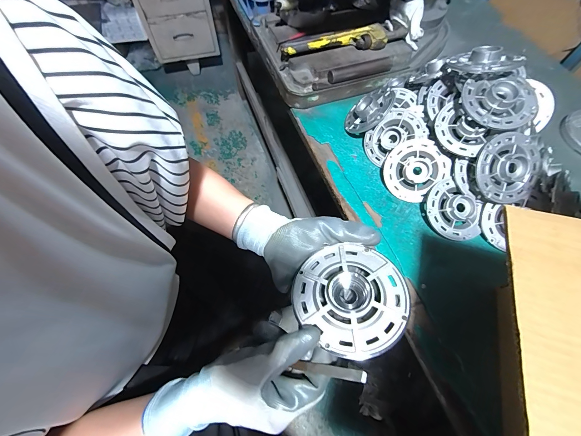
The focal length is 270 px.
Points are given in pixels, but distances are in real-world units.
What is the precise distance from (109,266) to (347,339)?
228mm

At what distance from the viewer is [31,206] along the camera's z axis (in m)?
0.180

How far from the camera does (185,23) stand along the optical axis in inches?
55.20

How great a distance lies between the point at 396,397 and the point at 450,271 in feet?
1.723

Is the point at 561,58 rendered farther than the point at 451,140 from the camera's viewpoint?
Yes

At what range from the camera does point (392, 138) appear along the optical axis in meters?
0.514

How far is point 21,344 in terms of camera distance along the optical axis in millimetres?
189

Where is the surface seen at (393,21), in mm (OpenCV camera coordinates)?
(243, -463, 629)

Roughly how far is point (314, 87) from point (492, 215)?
1.392 feet

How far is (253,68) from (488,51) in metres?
1.479

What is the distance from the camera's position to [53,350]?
20.7 cm

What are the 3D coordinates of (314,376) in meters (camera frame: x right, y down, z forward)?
(0.021, 0.134, 0.226)

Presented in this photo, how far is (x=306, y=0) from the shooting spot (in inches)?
27.20

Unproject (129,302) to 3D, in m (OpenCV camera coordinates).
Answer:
(-0.169, 0.088, 0.281)

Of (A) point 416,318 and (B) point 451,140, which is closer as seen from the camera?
(A) point 416,318

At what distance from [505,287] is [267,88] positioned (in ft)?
5.347

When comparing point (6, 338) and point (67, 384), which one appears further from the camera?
point (67, 384)

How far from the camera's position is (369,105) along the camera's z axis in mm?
527

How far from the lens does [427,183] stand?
1.584 ft

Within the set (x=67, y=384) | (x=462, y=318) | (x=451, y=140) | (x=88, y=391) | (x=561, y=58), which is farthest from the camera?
(x=561, y=58)

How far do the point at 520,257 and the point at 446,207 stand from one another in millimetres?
247

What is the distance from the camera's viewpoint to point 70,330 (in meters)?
0.222

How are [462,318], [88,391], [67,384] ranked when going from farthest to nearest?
[462,318]
[88,391]
[67,384]
